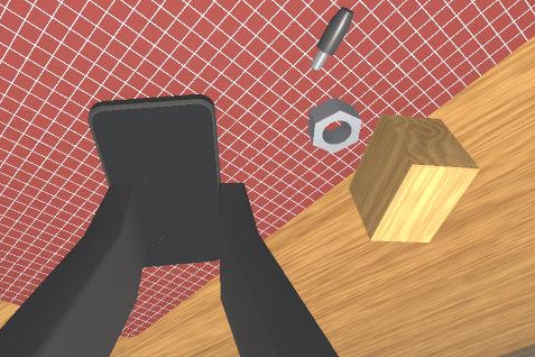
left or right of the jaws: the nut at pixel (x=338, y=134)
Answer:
Right
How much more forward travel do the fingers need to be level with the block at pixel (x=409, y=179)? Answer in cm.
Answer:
9 centimetres
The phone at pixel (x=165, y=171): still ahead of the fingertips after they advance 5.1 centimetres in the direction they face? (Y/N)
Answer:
Y
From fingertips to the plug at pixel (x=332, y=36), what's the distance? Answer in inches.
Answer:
5 inches
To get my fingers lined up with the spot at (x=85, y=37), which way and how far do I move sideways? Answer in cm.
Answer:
5 centimetres to the left
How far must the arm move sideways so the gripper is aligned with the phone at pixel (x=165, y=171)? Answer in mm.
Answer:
23 millimetres to the left
